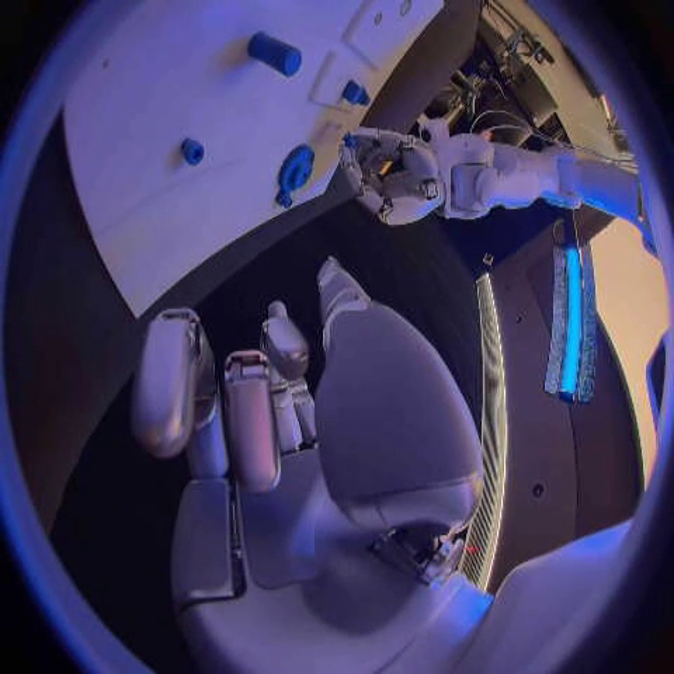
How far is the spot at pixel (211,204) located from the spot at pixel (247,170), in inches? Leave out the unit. 1.9
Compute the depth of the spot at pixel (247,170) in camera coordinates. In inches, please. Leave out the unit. 6.3
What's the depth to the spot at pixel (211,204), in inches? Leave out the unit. 5.9
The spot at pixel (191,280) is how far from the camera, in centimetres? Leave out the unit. 20.9
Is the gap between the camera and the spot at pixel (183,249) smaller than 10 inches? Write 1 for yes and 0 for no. 1
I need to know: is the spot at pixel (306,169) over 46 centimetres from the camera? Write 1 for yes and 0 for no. 0
